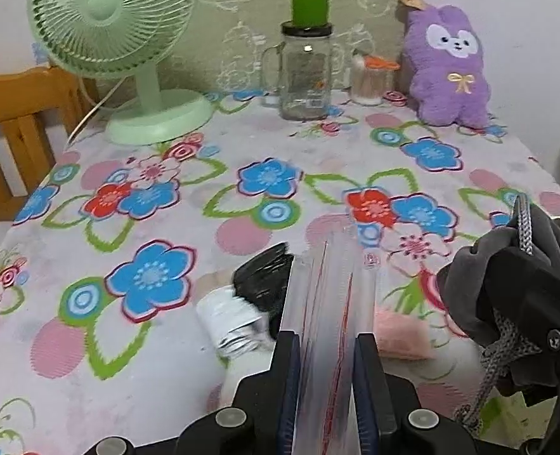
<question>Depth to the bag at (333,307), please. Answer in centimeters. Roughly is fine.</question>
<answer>12 centimeters</answer>
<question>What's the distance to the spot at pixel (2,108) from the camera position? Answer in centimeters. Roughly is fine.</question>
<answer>61 centimeters</answer>
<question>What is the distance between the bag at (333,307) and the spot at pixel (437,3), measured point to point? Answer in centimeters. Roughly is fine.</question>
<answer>66 centimeters</answer>
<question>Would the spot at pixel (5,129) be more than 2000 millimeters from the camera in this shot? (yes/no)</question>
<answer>no</answer>
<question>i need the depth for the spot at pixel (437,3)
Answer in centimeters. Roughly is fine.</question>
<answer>56 centimeters</answer>
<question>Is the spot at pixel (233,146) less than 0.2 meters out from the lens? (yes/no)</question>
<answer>no</answer>
